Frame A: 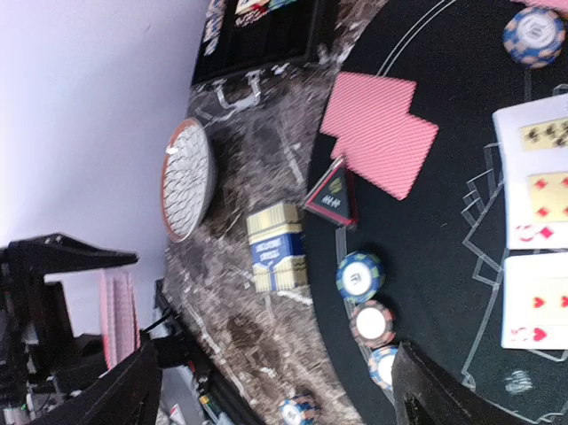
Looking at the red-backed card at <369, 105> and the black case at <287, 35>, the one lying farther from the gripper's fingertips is the black case.
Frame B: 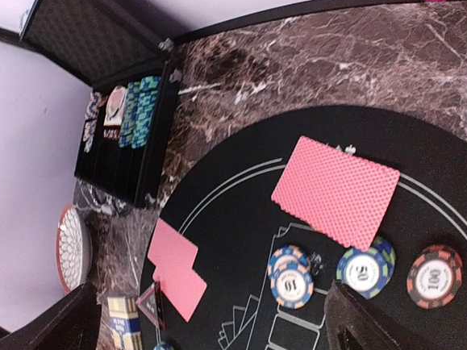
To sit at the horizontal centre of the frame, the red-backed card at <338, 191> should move left.
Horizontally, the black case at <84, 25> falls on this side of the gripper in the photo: left
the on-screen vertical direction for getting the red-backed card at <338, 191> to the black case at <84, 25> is up
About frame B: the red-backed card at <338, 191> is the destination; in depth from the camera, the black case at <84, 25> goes closer
